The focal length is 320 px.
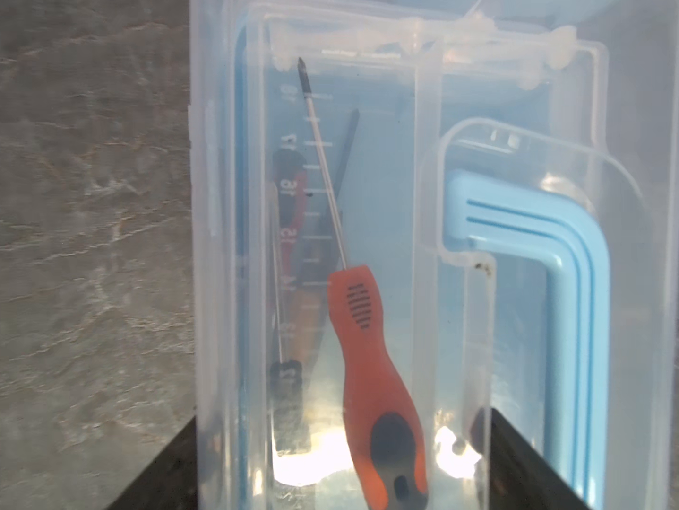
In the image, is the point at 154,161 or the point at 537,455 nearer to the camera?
the point at 537,455

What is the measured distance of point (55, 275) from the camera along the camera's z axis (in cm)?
21.0

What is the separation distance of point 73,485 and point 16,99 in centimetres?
24.6

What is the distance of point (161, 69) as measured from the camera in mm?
205

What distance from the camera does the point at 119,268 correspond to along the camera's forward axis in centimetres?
21.2

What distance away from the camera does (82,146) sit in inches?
8.13

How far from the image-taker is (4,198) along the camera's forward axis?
0.678ft

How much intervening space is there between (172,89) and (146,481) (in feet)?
0.702

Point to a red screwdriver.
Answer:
(371, 362)

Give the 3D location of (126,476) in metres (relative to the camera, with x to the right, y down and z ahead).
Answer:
(-0.147, 0.143, 0.219)

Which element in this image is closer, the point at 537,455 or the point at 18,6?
the point at 537,455

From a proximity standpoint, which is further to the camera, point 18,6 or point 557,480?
point 18,6

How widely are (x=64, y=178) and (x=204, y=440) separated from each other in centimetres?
21.2

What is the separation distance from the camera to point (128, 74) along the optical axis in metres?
0.205

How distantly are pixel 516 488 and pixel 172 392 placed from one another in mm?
215

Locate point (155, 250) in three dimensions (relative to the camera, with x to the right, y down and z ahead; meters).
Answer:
(-0.124, -0.003, 0.212)

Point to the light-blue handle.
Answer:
(567, 290)

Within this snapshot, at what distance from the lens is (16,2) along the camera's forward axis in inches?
7.88

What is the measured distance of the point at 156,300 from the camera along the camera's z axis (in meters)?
0.213
